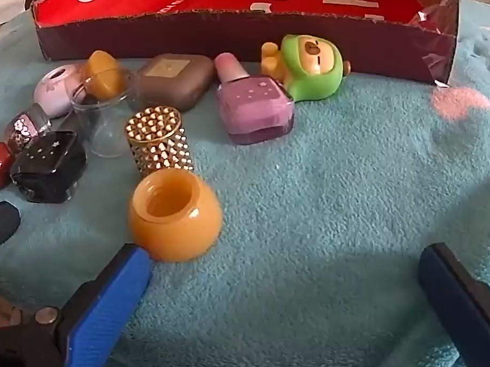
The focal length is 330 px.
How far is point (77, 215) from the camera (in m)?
0.125
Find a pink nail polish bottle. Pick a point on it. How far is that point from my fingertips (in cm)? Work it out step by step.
Where the fingertips would meet: at (286, 243), depth ≈ 12.9 cm
Pink nail polish bottle: at (257, 111), depth ≈ 15.8 cm
Ahead = object depth - fingertip depth = 15.8 - 12.9 = 2.9 cm
Right of the fingertips ≈ -1.4 cm
Down from the fingertips ≈ -5.7 cm
Distance = sqrt(ahead^2 + right^2 + down^2) = sqrt(2.9^2 + (-1.4)^2 + (-5.7)^2) = 6.5 cm
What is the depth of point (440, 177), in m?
0.141
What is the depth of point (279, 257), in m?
0.114
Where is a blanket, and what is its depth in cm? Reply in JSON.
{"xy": [298, 344], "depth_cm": 9.0}
